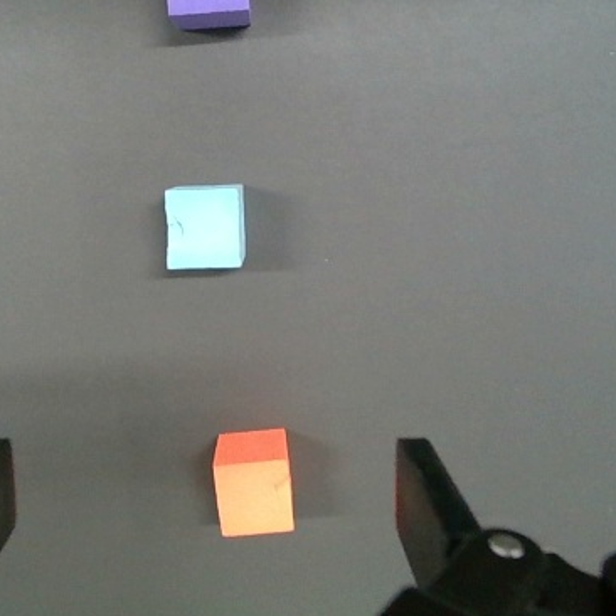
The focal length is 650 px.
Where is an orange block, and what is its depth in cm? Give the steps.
Pixel: (251, 465)
Edges: (248, 431), (257, 535)
Apparent size = sqrt((257 - 248)**2 + (535 - 431)**2) = 104 px
Actual size ~ 8.5 cm
Depth = focal length * actual size / apparent size = 650 * 8.5 / 104 = 53.1 cm
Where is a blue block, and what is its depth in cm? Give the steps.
Pixel: (206, 216)
Edges: (205, 185), (205, 268)
Apparent size = 268 - 185 = 83 px
Actual size ~ 6.7 cm
Depth = focal length * actual size / apparent size = 650 * 6.7 / 83 = 52.5 cm
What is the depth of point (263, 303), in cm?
57.0
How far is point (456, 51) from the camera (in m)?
0.535
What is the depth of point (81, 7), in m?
0.547
